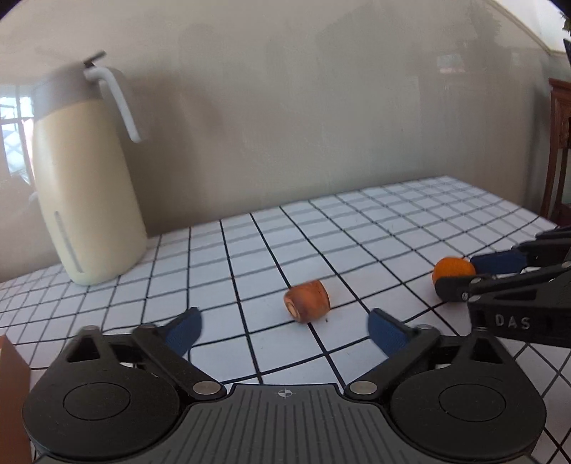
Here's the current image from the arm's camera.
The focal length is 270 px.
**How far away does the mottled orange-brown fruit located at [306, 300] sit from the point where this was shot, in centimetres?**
Maybe 18.6 centimetres.

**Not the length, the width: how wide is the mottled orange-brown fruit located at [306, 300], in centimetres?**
Close to 3.2 centimetres.

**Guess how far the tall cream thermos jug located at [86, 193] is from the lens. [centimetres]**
Its depth is about 23.3 centimetres.

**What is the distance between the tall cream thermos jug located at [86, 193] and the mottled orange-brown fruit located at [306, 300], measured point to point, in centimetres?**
Straight line: 26.1 centimetres.

